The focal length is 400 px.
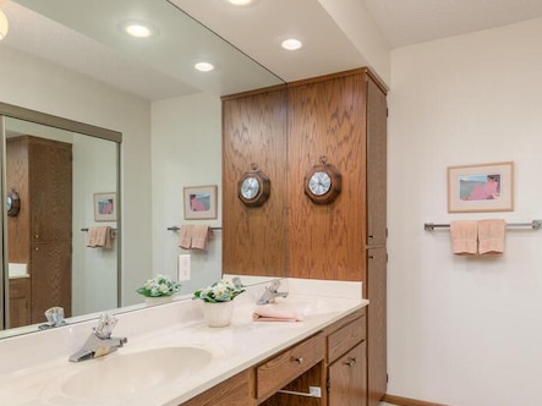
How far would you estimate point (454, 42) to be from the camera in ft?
9.00

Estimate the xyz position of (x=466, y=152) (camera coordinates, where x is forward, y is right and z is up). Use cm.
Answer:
(264, 132, 34)

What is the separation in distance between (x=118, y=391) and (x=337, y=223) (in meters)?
1.63

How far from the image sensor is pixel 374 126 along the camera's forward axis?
266 cm

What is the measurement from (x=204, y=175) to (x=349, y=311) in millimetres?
1097

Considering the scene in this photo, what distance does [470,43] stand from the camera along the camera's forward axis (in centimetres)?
269

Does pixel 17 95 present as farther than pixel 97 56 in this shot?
No

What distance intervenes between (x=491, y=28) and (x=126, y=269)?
268cm

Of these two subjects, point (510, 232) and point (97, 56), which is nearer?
point (97, 56)

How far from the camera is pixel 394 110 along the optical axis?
2.90 m

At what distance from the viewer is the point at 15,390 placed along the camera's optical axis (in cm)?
107

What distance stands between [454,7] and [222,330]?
2.28 meters

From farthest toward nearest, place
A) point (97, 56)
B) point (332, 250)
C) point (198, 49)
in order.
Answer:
point (332, 250), point (198, 49), point (97, 56)

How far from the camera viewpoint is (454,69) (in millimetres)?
2729

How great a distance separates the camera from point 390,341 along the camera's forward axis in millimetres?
2808

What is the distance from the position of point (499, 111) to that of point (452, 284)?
117 centimetres

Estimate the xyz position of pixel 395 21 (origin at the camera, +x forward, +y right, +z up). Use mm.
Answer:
(2587, 802, 1152)

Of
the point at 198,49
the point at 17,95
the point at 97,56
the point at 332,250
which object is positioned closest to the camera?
the point at 17,95

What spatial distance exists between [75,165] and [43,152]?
12 centimetres

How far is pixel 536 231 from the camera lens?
2416 mm

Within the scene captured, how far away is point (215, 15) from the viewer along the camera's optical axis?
1.95 meters

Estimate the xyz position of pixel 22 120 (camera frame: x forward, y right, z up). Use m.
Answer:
(1.38, -0.82, 0.27)

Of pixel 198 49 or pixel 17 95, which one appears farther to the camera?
pixel 198 49
